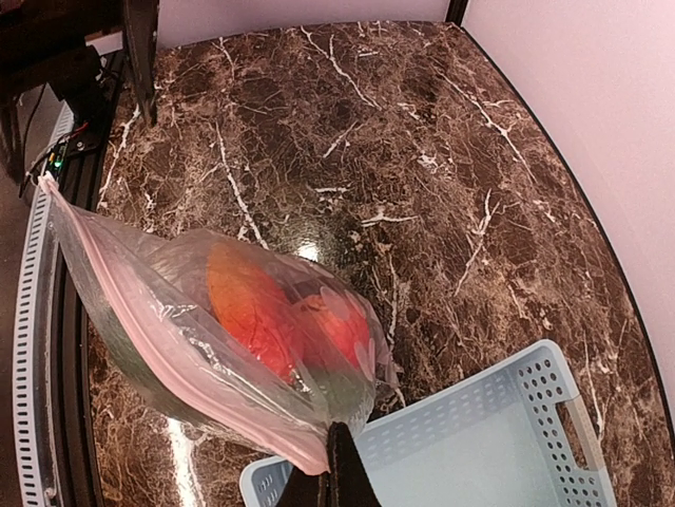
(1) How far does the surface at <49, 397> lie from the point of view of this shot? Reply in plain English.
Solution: The estimated depth of the surface at <49, 397> from the camera is 30.9 cm.
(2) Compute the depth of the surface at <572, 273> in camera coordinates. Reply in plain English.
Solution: The estimated depth of the surface at <572, 273> from the camera is 40.3 cm.
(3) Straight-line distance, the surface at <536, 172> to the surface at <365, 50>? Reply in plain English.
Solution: The distance separating the surface at <536, 172> and the surface at <365, 50> is roughly 36.8 cm.
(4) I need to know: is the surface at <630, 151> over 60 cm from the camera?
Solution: No.
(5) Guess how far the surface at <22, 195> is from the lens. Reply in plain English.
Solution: From the viewpoint of this photo, the surface at <22, 195> is 42.8 cm away.
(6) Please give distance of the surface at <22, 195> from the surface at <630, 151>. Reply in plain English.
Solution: As the crow flies, the surface at <22, 195> to the surface at <630, 151> is 92.0 cm.
